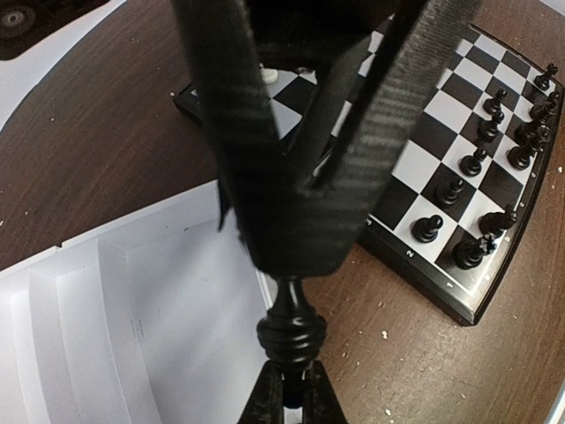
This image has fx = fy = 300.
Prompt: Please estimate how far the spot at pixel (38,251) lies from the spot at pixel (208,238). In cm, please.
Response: About 18.5 centimetres apart.

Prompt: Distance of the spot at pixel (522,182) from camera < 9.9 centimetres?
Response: nope

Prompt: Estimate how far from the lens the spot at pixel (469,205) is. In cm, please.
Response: Approximately 17.1 centimetres.

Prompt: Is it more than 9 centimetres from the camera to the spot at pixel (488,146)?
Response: yep

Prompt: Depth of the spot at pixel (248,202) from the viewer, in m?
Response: I'd estimate 0.042 metres.

